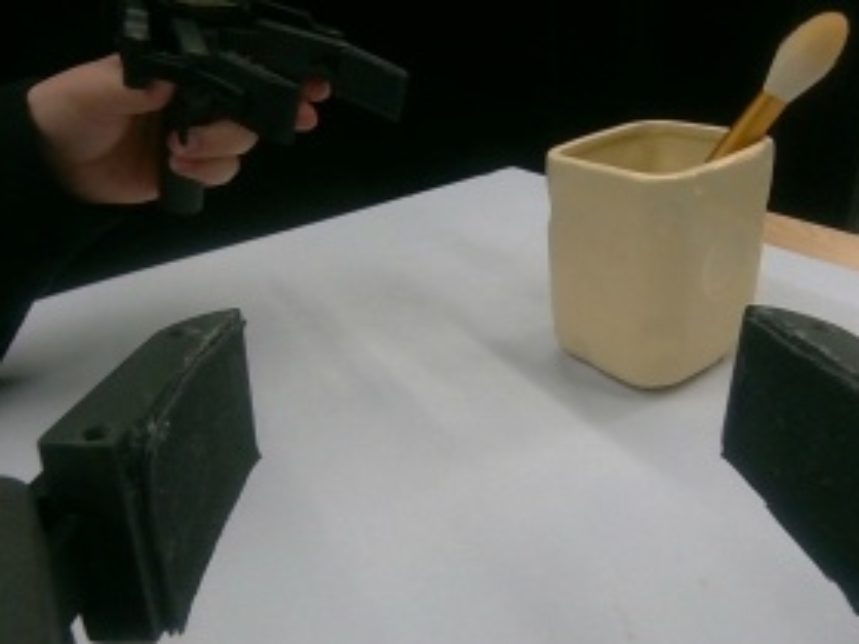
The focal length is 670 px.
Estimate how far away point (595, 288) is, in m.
0.322
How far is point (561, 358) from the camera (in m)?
0.372
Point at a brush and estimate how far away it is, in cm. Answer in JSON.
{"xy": [777, 84], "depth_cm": 29.3}
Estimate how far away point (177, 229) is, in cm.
63.6
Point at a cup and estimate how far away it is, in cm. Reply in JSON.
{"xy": [657, 244], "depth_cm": 28.6}
